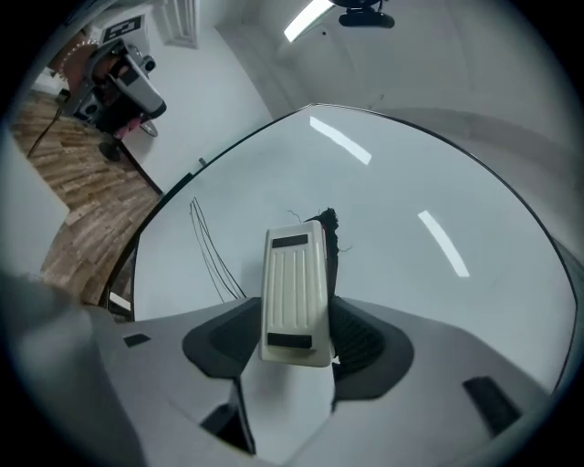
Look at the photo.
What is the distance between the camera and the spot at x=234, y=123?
73.4 inches
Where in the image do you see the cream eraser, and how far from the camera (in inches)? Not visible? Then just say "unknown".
x=294, y=294, 3.6 inches
